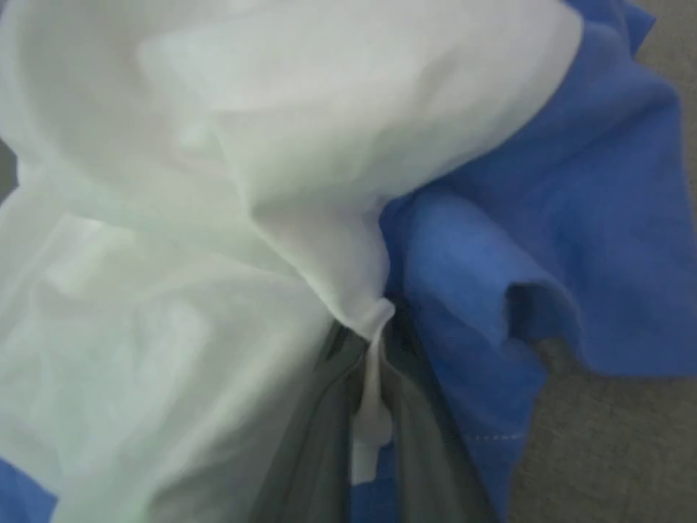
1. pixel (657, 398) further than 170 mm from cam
nope
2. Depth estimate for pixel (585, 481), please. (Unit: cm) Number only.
9.1
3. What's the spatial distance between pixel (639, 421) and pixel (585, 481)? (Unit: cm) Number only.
2.3
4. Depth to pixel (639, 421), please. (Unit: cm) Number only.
9.3
